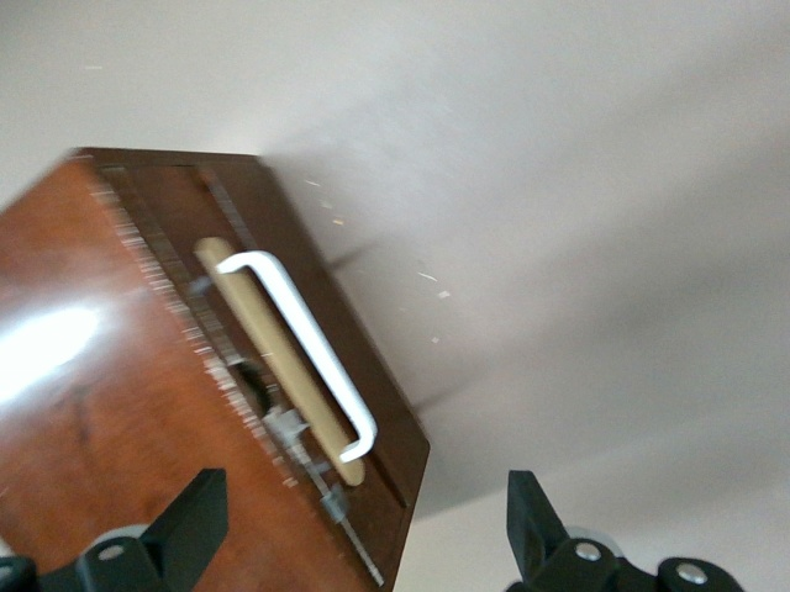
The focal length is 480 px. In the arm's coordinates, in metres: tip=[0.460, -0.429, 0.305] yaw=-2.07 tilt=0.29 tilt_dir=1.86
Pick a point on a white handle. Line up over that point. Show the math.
White handle: at (262, 262)
Spot straight below the gripper: (455, 274)
Offset right in the image: about -0.113 m
Offset up in the image: about 0.042 m
Image right, in the arm's axes = (cos(yaw), sin(yaw)) = (cos(-2.07), sin(-2.07)) = (-0.479, -0.878)
Image up, in the arm's axes = (-sin(yaw), cos(yaw)) = (0.878, -0.479)
Move = offset right * image right + offset up * image up = -0.113 * (-0.479, -0.878) + 0.042 * (0.878, -0.479) = (0.091, 0.079) m
New position = tip + move = (0.460, -0.429) + (0.091, 0.079) = (0.551, -0.350) m
Distance to move = sqrt(0.091^2 + 0.079^2) = 0.121 m
Lined up before moving (within 0.02 m)? 0.121 >= 0.02, so no
